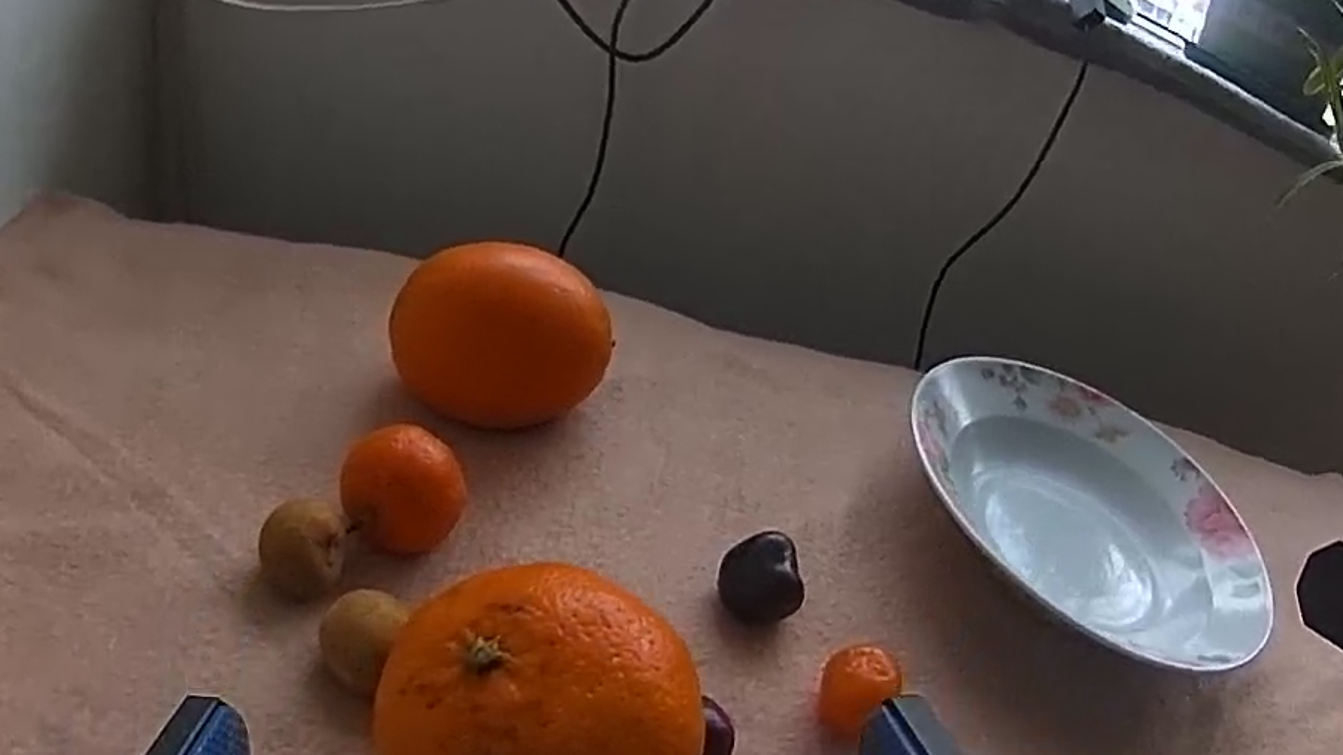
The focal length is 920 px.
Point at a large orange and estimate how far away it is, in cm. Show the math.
Pixel: (542, 705)
Edge pixels: (373, 719), (703, 719)
Apparent size = 703 - 373 = 330 px
True size ≈ 7.0 cm
Depth = focal length * true size / apparent size = 920 * 7.0 / 330 = 19.5 cm
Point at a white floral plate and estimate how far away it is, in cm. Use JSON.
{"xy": [1097, 515], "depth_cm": 34.9}
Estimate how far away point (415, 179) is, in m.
0.517
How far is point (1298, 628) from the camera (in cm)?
32.5
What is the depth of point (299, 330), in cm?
34.3
